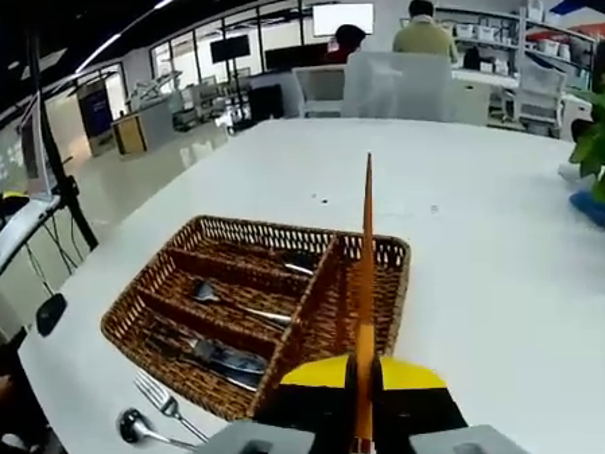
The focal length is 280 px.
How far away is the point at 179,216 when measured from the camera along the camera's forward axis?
0.585 metres

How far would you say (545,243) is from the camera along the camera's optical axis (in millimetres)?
344

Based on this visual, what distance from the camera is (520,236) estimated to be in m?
0.370

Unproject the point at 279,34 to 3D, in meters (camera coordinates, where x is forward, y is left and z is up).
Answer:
(4.763, 0.654, 3.826)

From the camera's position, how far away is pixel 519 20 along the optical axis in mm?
2488

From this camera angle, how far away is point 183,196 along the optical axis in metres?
0.666

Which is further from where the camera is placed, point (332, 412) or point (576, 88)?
point (576, 88)

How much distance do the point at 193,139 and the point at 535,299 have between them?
4.895 m

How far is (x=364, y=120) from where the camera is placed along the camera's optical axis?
0.960 metres

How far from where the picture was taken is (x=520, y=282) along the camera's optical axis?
30.7cm

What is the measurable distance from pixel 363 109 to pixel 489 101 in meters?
2.157

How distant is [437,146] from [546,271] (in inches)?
19.06

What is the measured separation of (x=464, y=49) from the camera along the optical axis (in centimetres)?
320.6

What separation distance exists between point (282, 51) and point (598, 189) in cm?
532.0

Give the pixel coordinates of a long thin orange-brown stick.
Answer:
(365, 280)

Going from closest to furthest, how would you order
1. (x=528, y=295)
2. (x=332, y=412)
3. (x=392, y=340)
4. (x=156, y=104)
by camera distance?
(x=332, y=412) → (x=392, y=340) → (x=528, y=295) → (x=156, y=104)

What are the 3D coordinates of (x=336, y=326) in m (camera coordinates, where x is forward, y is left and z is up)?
(0.300, -0.035, -0.110)

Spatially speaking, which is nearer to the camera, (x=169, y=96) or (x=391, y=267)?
(x=391, y=267)
